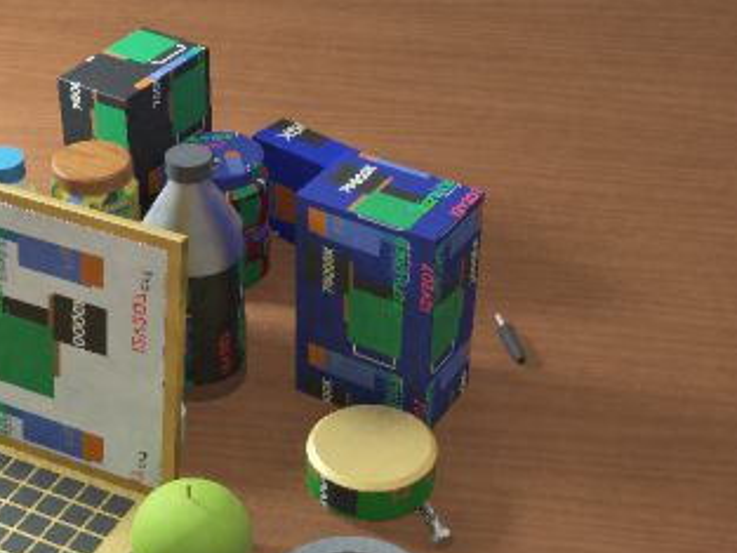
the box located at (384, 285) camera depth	0.969 m
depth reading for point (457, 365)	1.038 m
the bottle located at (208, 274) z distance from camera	0.990 m
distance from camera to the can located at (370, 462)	0.951 m
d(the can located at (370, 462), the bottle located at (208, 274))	0.167 m
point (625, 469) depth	1.004 m
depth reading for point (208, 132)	1.144 m
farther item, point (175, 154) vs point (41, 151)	point (41, 151)
